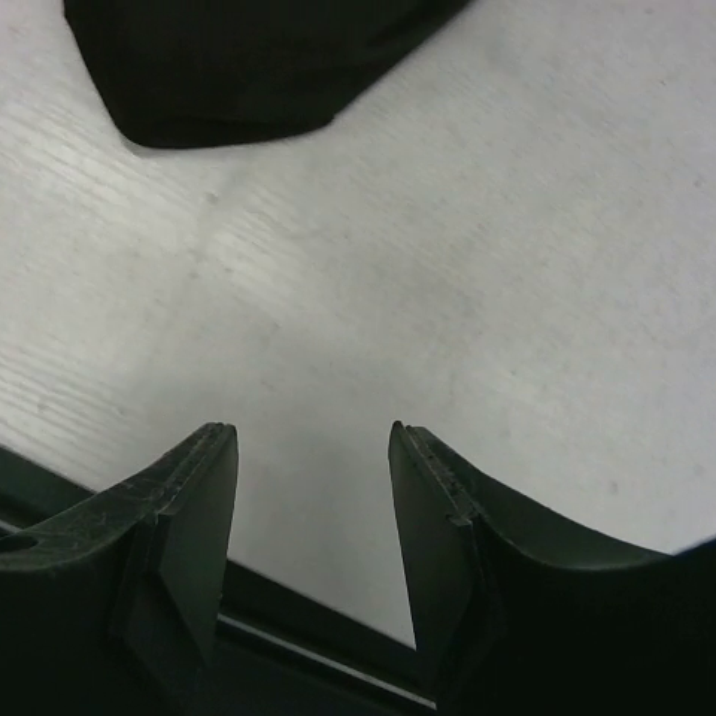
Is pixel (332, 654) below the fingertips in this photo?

Yes

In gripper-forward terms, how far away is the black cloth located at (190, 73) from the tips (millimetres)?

120 millimetres

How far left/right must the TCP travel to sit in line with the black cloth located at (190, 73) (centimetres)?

Left: 4.0 centimetres

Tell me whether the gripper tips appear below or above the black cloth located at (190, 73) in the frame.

Below

